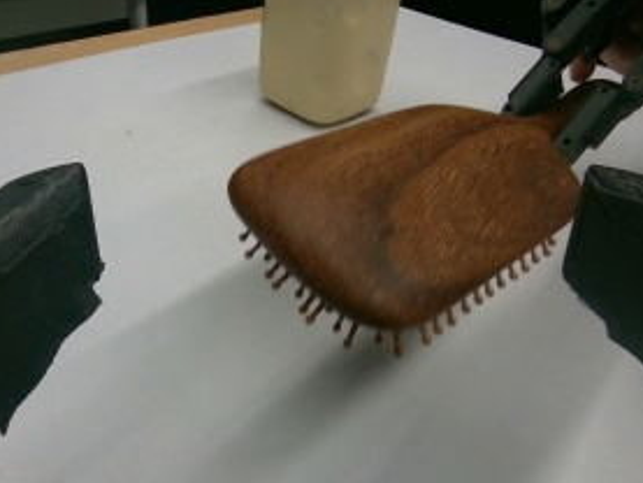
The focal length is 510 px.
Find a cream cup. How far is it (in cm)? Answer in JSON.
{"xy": [333, 35], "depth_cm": 34.1}
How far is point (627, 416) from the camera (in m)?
0.207
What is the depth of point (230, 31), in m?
0.562
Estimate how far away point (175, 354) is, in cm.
20.9
